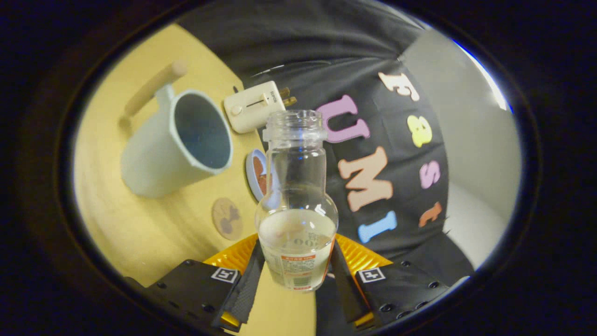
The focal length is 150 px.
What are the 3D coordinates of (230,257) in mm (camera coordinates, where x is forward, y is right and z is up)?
(88, -53, -72)

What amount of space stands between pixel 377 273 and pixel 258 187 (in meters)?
0.350

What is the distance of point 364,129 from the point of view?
87.2 cm

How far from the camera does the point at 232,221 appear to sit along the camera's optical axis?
23.5cm

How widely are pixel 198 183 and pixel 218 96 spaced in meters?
0.329

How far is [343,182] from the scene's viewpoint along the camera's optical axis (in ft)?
2.850

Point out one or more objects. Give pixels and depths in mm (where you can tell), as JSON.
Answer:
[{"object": "pale blue cup", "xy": [177, 144]}, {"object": "table", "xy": [140, 233]}, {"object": "clear glass bottle", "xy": [296, 196]}, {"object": "small blue-rimmed round dish", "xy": [259, 173]}, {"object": "round brown coaster", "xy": [227, 218], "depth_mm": 221}, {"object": "cream toaster-like box", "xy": [254, 111], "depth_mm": 375}]

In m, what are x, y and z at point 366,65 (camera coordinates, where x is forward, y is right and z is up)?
(0.838, 0.515, 0.992)

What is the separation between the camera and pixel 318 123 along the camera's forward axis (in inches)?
3.60

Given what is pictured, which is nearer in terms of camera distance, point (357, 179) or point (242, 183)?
point (242, 183)

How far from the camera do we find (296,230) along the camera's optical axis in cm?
9.2

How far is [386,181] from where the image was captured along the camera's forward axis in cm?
87.7

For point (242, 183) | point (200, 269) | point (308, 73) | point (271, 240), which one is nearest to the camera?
point (200, 269)

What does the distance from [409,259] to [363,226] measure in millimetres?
560

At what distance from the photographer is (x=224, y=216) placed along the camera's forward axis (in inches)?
8.53

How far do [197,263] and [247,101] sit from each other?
0.428m

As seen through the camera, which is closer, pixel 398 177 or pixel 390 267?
pixel 390 267

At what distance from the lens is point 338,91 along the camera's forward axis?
859 millimetres
